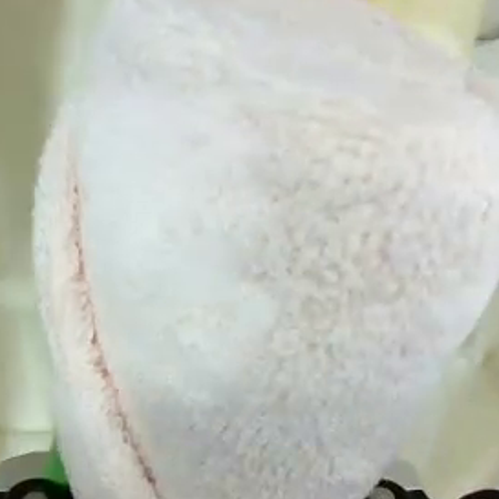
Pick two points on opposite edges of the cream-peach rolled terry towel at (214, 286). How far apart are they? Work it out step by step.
Actual size ≈ 6.9 cm
Edge pixels: (35, 201), (435, 391)
Apparent size = √((435 − 35)² + (391 − 201)²) = 443 px
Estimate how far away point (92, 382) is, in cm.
9.8
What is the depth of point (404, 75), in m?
0.08
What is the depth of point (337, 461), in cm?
9.8
